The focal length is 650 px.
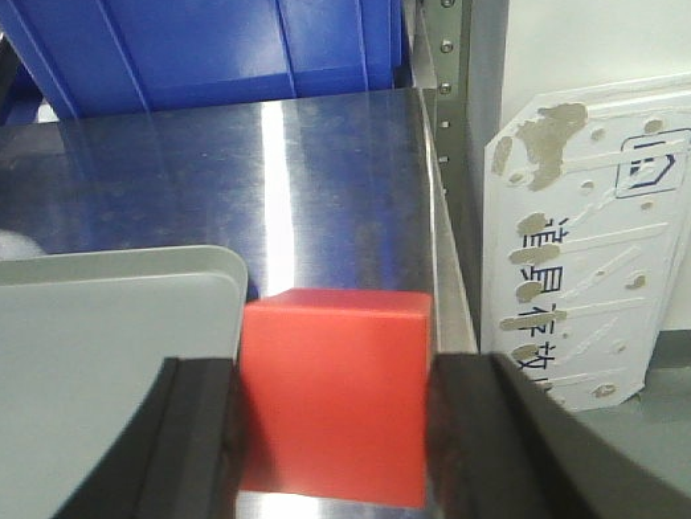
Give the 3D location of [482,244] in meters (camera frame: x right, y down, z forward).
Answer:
(0.199, -0.023, 0.960)

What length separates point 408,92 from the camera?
1.834 ft

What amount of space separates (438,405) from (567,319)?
3.444 feet

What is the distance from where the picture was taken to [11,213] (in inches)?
19.68

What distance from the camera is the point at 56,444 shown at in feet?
1.136

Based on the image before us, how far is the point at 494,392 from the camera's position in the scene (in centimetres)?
10.3

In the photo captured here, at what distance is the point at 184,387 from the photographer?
0.339 ft

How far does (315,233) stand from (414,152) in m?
0.111

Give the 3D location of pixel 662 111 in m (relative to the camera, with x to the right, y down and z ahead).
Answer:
(0.407, -0.191, 0.849)

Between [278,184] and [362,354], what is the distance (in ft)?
1.280

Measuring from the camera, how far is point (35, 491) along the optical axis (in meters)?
0.330

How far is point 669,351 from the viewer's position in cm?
125.0

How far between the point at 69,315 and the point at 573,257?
2.573 ft

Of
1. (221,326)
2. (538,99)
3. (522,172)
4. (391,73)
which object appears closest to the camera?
(221,326)

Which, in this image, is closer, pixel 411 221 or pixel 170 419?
pixel 170 419

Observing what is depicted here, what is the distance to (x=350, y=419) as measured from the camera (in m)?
0.111

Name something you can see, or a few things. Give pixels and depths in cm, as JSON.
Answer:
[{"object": "white wall plaque", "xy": [598, 232], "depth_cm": 97.1}, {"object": "red block", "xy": [334, 391], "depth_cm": 11.1}]

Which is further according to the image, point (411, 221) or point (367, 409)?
point (411, 221)
